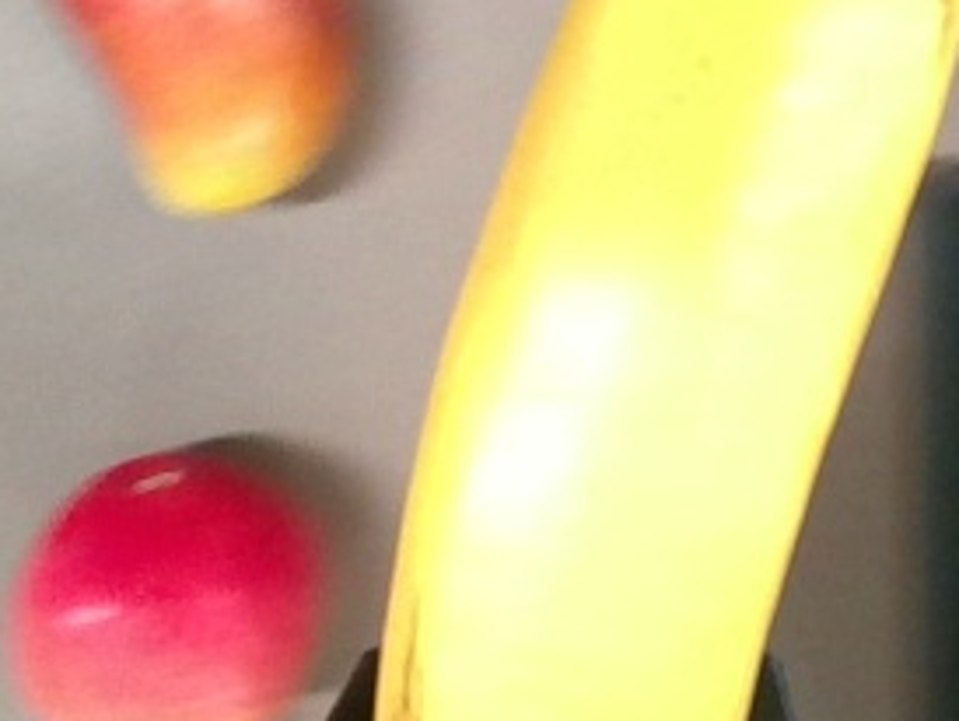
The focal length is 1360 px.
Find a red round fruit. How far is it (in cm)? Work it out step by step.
Position in the image: (173, 607)
Edges: (8, 610), (323, 610)
Size in the image = 323 − 8 = 315 px
Physical size ≈ 7.7 cm
Depth = focal length × physical size ÷ size in the image = 1360 × 7.7 ÷ 315 = 33.2 cm
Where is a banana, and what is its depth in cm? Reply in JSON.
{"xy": [659, 488], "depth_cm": 11.8}
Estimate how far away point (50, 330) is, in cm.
38.6
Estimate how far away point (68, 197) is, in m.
0.380
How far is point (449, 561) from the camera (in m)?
0.120
